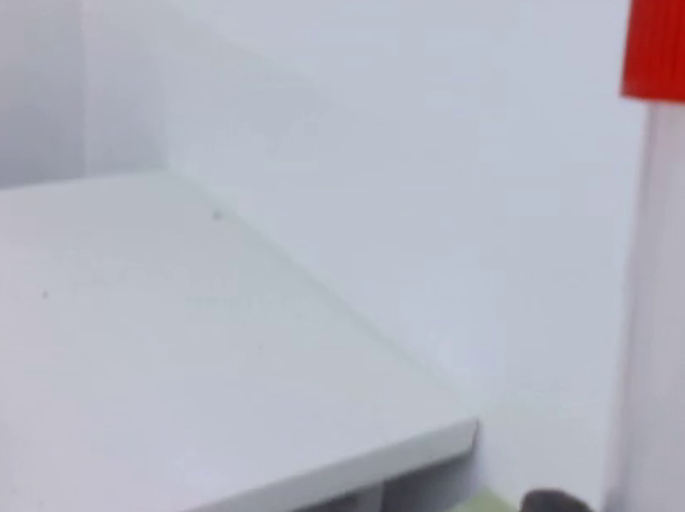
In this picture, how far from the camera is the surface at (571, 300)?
Roughly 68.6 cm.
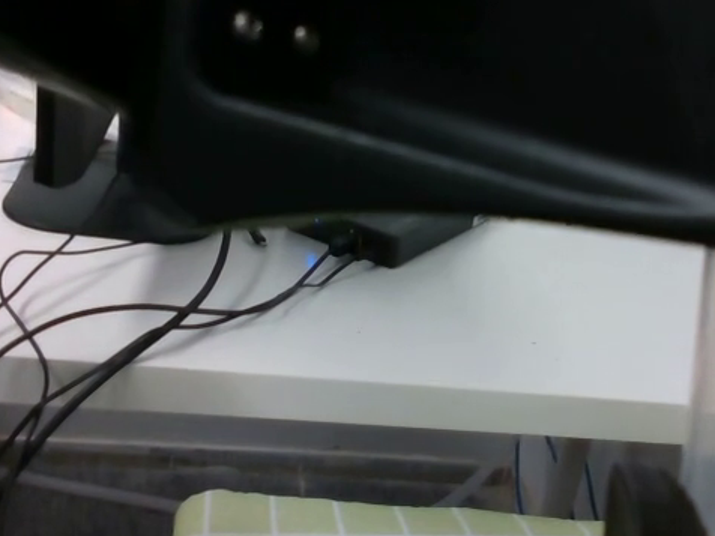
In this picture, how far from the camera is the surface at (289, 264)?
Roughly 70.3 cm.
